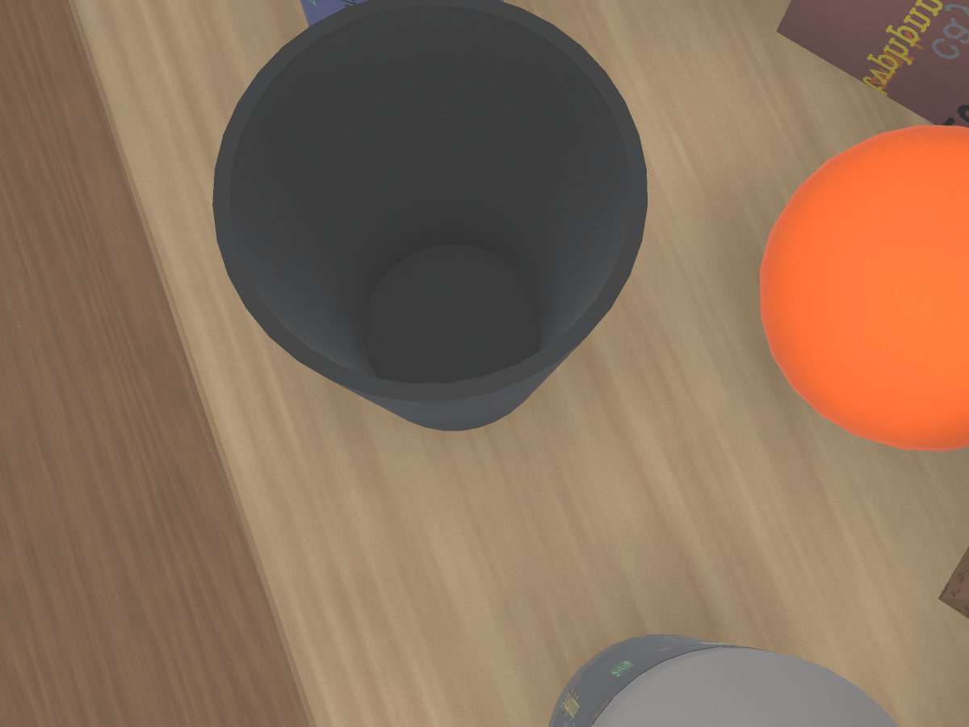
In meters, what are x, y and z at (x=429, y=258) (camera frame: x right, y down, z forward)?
(-0.015, -0.028, 0.295)

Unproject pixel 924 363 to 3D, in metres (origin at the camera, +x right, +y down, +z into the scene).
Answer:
(0.092, 0.000, 0.229)

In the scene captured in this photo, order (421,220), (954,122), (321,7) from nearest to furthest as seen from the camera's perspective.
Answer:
(321,7) < (421,220) < (954,122)

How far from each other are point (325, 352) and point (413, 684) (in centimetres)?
10.3

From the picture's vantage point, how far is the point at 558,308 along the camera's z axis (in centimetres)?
26.4

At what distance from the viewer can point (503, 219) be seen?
0.894 feet

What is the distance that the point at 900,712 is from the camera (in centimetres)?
27.3

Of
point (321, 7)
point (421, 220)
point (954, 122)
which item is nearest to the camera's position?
point (321, 7)

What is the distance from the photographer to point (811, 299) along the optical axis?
0.789 ft

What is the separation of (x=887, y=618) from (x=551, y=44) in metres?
0.171

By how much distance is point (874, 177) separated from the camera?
0.237 metres

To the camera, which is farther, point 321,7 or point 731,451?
point 731,451

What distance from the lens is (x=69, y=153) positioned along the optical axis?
1.211m

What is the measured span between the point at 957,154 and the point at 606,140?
86 mm

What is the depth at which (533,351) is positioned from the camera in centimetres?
28.9

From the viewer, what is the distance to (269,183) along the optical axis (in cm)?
21.0

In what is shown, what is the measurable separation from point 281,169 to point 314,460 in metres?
0.097

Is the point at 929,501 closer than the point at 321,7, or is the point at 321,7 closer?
the point at 321,7

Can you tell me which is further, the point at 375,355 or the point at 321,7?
the point at 375,355

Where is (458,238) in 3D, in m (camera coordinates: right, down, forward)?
(-0.007, -0.033, 0.292)

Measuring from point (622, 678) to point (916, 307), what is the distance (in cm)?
9.7

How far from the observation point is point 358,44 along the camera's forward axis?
20.5 centimetres

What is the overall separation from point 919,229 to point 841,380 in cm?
3.6
